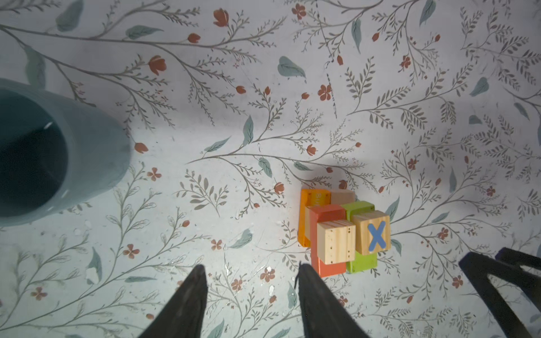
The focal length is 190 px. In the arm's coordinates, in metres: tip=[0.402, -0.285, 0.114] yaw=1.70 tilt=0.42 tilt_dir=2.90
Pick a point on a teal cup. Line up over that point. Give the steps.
Teal cup: at (38, 140)
Spot straight below the gripper: (236, 209)
Offset right in the image ≈ -0.163 m
Offset up in the image ≈ 0.068 m
Image right, in the arm's axes = (cos(yaw), sin(yaw)) = (cos(1.70), sin(1.70)) = (-0.129, 0.992)
Image up, in the arm's axes = (-sin(yaw), cos(yaw)) = (-0.992, -0.129)
Move = offset right × image right + offset up × image up = -0.163 × (-0.129, 0.992) + 0.068 × (-0.992, -0.129) = (-0.046, -0.170) m
Target = tip + move = (0.402, -0.285) + (-0.046, -0.170) = (0.356, -0.455) m
Length of the move = √((-0.046)² + (-0.170)²) = 0.176 m
Lined up before moving (within 0.02 m)? 0.176 ≥ 0.02, so no
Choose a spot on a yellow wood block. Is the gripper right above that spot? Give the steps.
Yellow wood block: at (335, 231)
Spot straight below the gripper: (236, 209)
Offset right in the image ≈ 0.080 m
Offset up in the image ≈ -0.004 m
Image right, in the arm's axes = (cos(yaw), sin(yaw)) = (cos(1.70), sin(1.70)) = (-0.129, 0.992)
Image up, in the arm's axes = (-sin(yaw), cos(yaw)) = (-0.992, -0.129)
Move = offset right × image right + offset up × image up = 0.080 × (-0.129, 0.992) + (-0.004) × (-0.992, -0.129) = (-0.006, 0.080) m
Target = tip + move = (0.402, -0.285) + (-0.006, 0.080) = (0.396, -0.205) m
Length of the move = √((-0.006)² + 0.080²) = 0.080 m
Lined up (within 0.02 m)? 0.080 ≥ 0.02, so no
